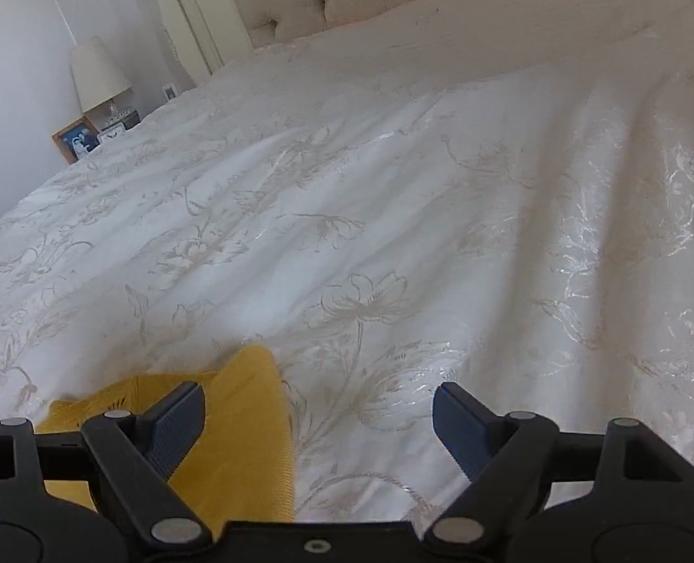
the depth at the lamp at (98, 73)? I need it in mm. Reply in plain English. The depth of the lamp at (98, 73) is 1385 mm.
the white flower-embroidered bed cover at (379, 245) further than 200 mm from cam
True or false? True
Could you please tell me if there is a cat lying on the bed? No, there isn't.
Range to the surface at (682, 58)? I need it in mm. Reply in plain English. In camera coordinates, the surface at (682, 58) has a depth of 365 mm.
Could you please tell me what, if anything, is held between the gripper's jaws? The gripper's jaws are open and aren't holding anything.
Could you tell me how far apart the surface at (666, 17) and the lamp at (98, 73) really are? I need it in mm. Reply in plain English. From the surface at (666, 17) to the lamp at (98, 73) it is 1628 mm.
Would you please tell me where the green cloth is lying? The cloth is yellow rather than green, and it's lying on the bed near the gripper's left jaw.
